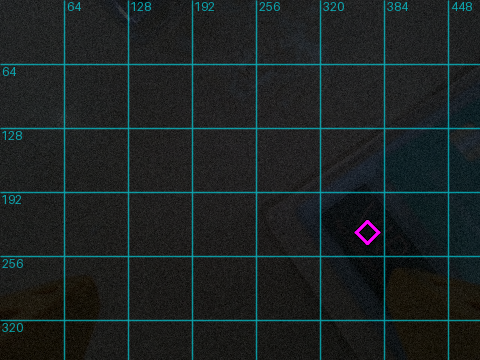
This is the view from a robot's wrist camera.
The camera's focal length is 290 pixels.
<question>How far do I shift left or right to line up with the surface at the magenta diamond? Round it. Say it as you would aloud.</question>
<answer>five centimetres right</answer>
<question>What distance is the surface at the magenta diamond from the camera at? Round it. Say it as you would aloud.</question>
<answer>ten centimetres</answer>
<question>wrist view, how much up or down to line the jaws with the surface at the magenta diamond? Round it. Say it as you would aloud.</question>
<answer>one centimetre up</answer>
